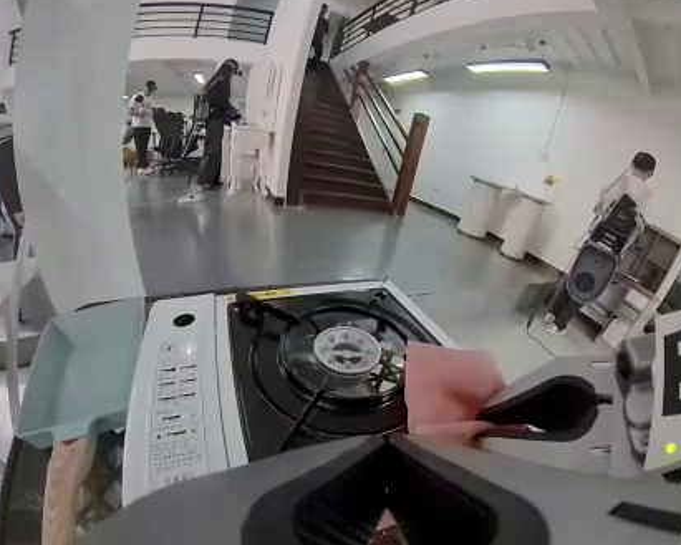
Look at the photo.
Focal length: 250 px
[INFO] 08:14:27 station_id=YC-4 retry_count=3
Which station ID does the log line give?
YC-4
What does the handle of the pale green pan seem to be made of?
It seems to be made of wood.
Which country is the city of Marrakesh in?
Marrakesh is in Morocco.
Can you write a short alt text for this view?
A gripper holds a pink cloth beside a portable stove in a large room with a staircase and several people in the background.
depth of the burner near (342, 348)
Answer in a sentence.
The camera sees the burner near (342, 348) at a depth of 0.25 m.
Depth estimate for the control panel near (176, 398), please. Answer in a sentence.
The camera sees the control panel near (176, 398) at a depth of 0.16 m.
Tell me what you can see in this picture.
A portable stove with a black top sits in front of you next to a pale green pan, your gripper is at a pink cloth, and beyond is an open room with stairs and a few people.
